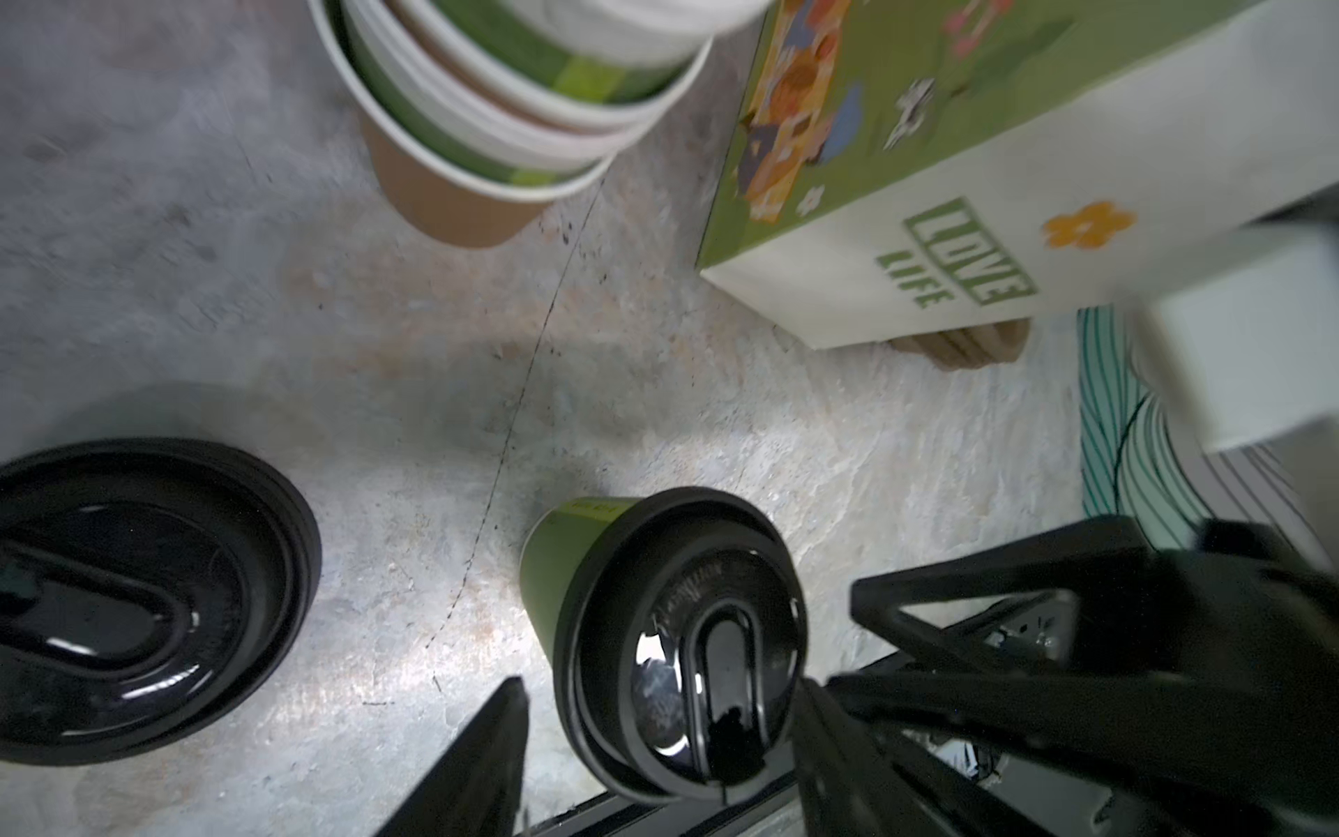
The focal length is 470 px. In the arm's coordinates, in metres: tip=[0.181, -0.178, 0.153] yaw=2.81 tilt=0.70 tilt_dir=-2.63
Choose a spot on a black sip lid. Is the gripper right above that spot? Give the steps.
Black sip lid: at (684, 646)
Spot straight below the gripper: (591, 641)
Gap right in the picture ≈ 0.024 m
Gap up in the picture ≈ -0.003 m
Picture right, in the arm's axes = (cos(yaw), sin(yaw)) = (cos(2.81), sin(2.81)) = (-0.946, 0.326)
Picture up, in the arm's axes = (-sin(yaw), cos(yaw)) = (-0.326, -0.946)
Move = gap right * picture right + gap up * picture up = 0.024 * (-0.946, 0.326) + (-0.003) * (-0.326, -0.946) = (-0.022, 0.011) m
Target = tip + move = (0.181, -0.178) + (-0.022, 0.011) = (0.159, -0.167) m
Length of the move = sqrt((-0.022)^2 + 0.011^2) = 0.025 m
Lined up (within 0.02 m)? 0.025 >= 0.02, so no
